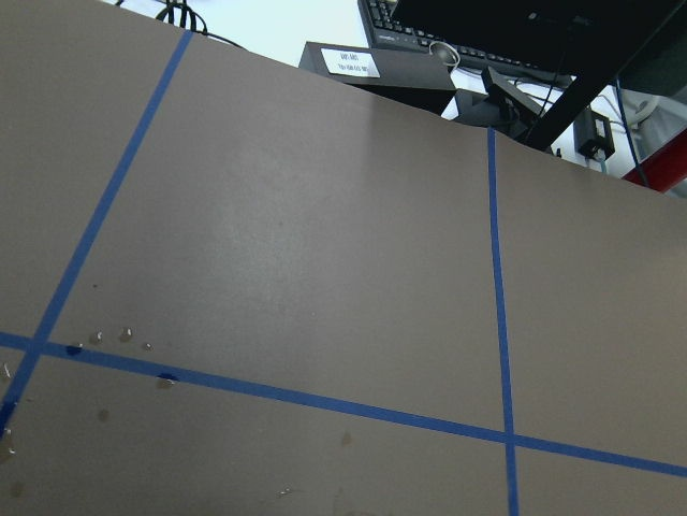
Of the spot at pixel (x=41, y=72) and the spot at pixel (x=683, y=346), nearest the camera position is the spot at pixel (x=41, y=72).
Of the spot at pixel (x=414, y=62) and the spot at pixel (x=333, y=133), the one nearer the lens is the spot at pixel (x=333, y=133).
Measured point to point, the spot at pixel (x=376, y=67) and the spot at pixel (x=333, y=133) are 20 centimetres apart.
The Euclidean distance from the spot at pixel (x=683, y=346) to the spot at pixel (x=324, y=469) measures 46 centimetres.
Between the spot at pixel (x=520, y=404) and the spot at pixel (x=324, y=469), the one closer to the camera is the spot at pixel (x=324, y=469).
